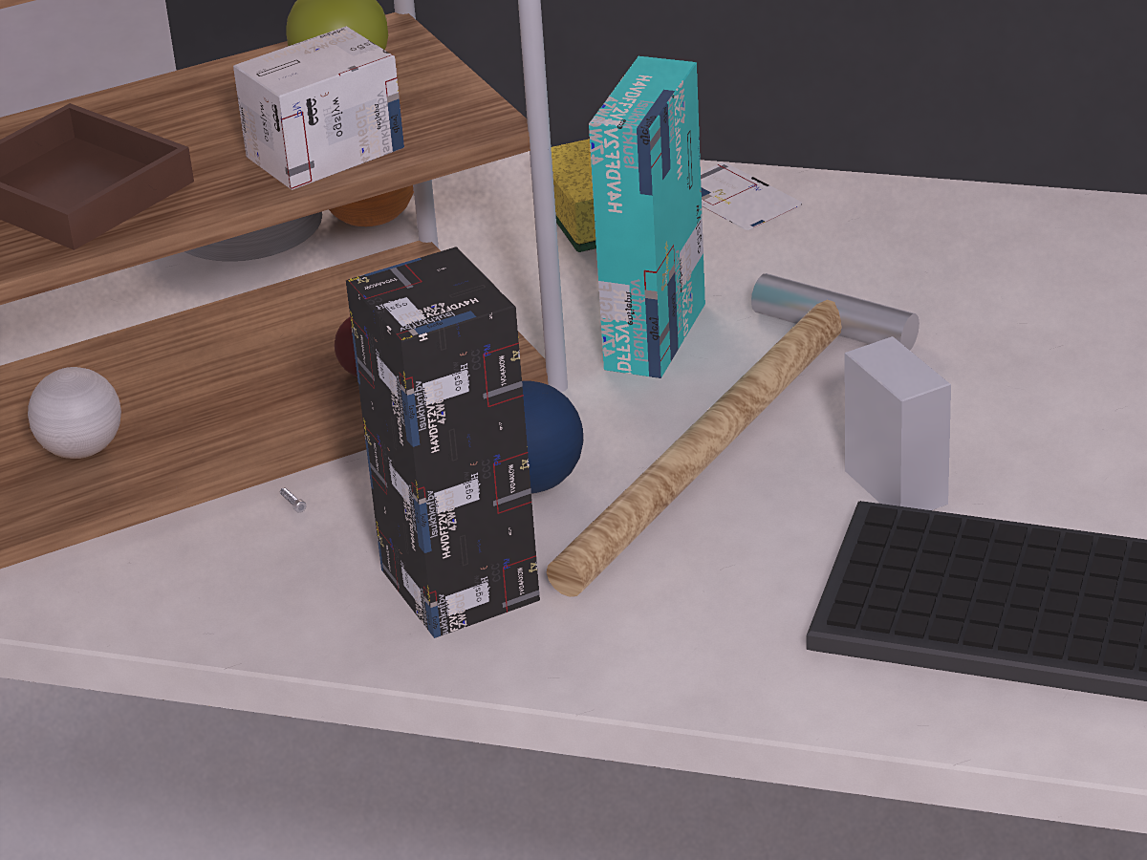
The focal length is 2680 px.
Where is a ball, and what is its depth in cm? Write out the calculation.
Location: (74, 413)
Edge pixels: (28, 412), (120, 412)
Apparent size = 120 - 28 = 92 px
Real size ≈ 5.6 cm
Distance from the camera = focal length * real size / apparent size = 2680 * 5.6 / 92 = 163.1 cm
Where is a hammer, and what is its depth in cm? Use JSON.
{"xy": [729, 415], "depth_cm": 164.5}
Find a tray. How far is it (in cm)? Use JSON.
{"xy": [85, 175], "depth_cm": 159.9}
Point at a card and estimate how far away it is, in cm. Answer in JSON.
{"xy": [742, 197], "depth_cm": 191.4}
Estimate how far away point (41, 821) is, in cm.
240.0
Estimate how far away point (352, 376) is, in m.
1.726
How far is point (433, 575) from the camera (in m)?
1.493
